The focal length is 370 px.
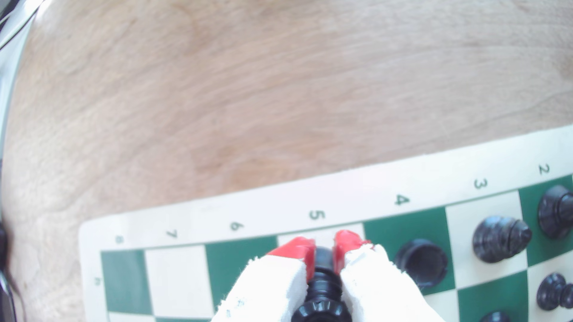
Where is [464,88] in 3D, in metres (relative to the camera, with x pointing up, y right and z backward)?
(0.038, 0.078, -0.156)

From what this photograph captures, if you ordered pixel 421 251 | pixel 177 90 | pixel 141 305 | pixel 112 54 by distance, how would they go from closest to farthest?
pixel 421 251 < pixel 141 305 < pixel 177 90 < pixel 112 54

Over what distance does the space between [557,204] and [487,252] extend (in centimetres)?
4.1

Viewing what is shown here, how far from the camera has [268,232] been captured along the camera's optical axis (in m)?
0.163

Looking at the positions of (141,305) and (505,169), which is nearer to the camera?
(505,169)

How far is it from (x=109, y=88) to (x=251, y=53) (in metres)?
0.103

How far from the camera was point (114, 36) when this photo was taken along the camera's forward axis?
0.220 meters

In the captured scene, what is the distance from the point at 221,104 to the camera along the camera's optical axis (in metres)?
0.183

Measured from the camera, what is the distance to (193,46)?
19.7 centimetres

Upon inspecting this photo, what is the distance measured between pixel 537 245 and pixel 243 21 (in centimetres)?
19.5

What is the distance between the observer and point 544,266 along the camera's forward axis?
0.422 feet

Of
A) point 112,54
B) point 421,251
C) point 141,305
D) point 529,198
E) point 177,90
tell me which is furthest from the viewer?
point 112,54

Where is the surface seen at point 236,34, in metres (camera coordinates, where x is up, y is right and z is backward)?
(0.075, -0.036, -0.191)

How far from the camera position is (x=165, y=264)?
17.2 centimetres

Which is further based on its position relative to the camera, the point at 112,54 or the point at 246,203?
the point at 112,54

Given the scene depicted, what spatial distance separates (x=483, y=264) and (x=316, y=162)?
90mm

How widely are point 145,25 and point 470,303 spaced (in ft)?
0.827

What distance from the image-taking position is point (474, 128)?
0.496 ft

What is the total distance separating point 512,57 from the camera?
6.00 inches

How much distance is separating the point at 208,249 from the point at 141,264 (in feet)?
0.145

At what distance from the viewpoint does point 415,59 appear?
0.539 feet

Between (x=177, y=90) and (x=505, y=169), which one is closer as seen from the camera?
(x=505, y=169)

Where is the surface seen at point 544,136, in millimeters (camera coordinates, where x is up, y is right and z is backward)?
(16, 119, -141)
